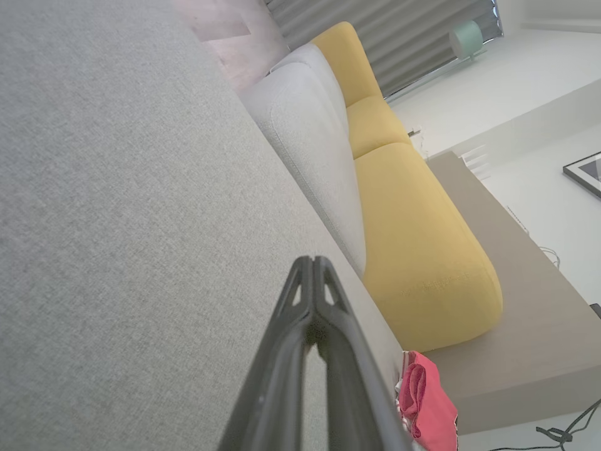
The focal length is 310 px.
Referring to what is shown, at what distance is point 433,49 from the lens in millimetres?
3066

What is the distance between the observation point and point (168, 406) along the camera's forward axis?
0.19 meters

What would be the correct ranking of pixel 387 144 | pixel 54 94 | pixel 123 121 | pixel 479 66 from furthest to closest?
pixel 479 66, pixel 387 144, pixel 123 121, pixel 54 94

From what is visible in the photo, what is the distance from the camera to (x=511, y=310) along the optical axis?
3.080ft

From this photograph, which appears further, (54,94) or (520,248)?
(520,248)

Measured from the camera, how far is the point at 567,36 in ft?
7.29

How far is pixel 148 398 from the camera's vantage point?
0.589 ft

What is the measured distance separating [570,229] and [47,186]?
1.85 m

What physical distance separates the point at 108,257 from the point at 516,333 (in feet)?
3.49

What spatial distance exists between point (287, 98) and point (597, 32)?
2774mm

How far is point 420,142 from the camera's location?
2104mm

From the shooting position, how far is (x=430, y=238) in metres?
0.93

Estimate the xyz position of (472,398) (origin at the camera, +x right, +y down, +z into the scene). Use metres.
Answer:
(0.466, 0.470, 0.819)

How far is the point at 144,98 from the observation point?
0.847ft

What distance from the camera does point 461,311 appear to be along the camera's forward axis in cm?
83.4

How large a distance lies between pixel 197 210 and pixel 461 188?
1.57m

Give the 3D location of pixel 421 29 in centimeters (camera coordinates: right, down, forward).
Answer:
(122.9, -199.3, 298.3)

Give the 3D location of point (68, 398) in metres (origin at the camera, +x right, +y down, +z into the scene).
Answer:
(-0.113, 0.085, 0.150)

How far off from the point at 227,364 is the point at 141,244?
0.352ft

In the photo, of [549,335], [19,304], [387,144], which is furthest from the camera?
[387,144]

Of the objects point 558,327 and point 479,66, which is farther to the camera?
point 479,66
